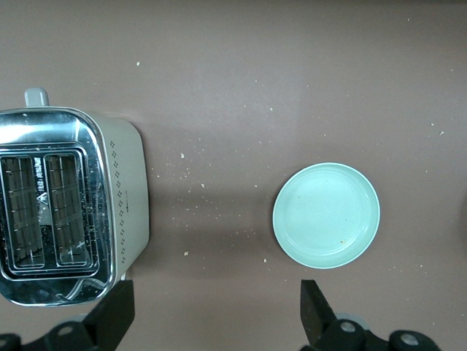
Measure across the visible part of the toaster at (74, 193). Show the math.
True span ~ 24.1 cm
Edge pixels: (74, 109), (74, 303)
Span in pixels = 303 - 109 = 194 px
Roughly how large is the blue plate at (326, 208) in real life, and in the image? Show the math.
True span ~ 20.0 cm
Edge pixels: (288, 254), (364, 177)
Span in pixels = sqrt((364 - 288)**2 + (254 - 177)**2) = 108 px
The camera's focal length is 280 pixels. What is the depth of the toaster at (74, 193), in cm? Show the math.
Depth = focal length * true span / span in pixels = 280 * 24.1 / 194 = 34.8 cm
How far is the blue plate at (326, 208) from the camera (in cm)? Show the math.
Depth = focal length * true span / span in pixels = 280 * 20.0 / 108 = 51.9 cm
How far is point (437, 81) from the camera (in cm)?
51.4
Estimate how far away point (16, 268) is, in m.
0.345
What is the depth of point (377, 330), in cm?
57.4
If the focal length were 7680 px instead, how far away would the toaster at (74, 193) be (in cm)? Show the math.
Depth = focal length * true span / span in pixels = 7680 * 24.1 / 194 = 954.1 cm
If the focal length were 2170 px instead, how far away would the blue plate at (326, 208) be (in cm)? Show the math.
Depth = focal length * true span / span in pixels = 2170 * 20.0 / 108 = 401.9 cm
